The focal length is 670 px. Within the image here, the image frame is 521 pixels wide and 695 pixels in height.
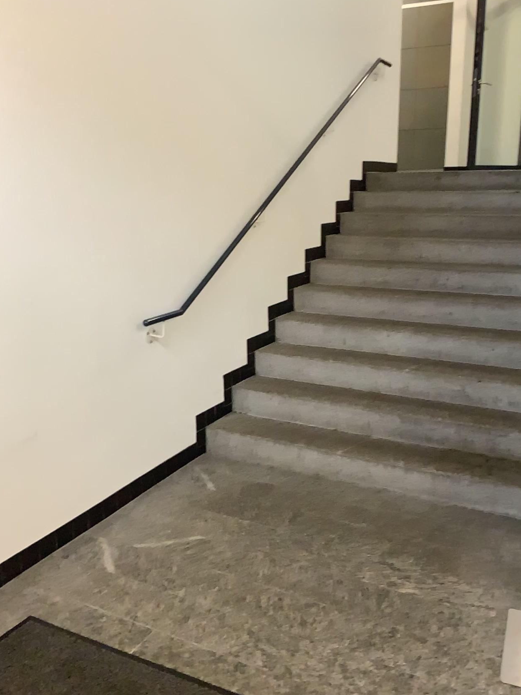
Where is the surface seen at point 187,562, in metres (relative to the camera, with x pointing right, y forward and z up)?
(-0.30, 2.76, -0.89)

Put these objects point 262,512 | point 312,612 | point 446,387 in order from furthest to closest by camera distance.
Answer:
1. point 446,387
2. point 262,512
3. point 312,612

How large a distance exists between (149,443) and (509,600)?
1.85 meters

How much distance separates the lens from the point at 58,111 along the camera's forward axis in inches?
104

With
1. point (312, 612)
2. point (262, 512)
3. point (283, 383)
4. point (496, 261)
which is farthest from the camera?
point (496, 261)

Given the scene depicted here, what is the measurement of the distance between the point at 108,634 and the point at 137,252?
1.67m

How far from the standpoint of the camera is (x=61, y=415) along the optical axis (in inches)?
111

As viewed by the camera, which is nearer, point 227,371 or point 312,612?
point 312,612

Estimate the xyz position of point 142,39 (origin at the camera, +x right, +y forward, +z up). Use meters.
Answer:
(-0.53, 3.04, 1.39)

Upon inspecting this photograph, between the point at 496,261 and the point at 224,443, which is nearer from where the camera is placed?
the point at 224,443

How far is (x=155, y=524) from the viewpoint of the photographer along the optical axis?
10.1 ft

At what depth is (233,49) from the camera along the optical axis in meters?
3.75

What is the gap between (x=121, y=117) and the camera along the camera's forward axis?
2.96 meters

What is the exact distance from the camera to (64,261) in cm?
275

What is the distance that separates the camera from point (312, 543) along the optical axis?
9.47 feet

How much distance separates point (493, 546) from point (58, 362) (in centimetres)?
200

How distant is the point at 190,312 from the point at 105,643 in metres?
1.81

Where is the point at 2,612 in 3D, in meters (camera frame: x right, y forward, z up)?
(-0.94, 2.43, -0.96)

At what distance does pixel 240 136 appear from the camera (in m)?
3.90

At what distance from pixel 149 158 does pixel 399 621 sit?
2.27 m

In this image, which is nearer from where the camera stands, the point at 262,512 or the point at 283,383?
the point at 262,512

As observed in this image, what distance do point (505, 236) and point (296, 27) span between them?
6.85ft

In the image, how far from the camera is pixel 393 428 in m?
3.62
